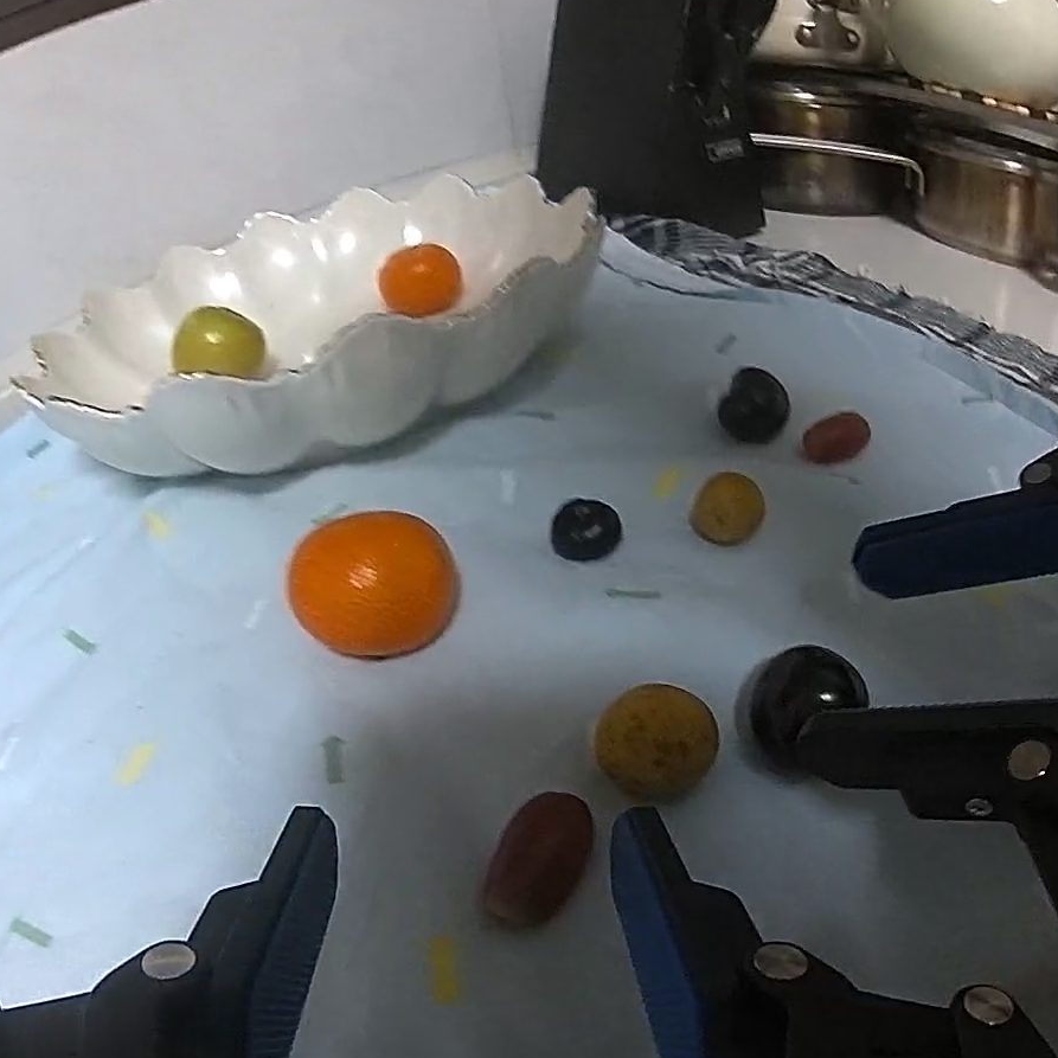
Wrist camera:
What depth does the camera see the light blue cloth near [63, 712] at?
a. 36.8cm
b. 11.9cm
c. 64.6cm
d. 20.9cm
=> d
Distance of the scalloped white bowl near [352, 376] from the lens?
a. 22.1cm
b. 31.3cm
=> a
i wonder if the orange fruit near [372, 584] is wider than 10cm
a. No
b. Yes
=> a
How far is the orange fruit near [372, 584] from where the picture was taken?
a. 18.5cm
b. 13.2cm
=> a
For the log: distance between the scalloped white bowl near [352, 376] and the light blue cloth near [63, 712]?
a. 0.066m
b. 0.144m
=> b
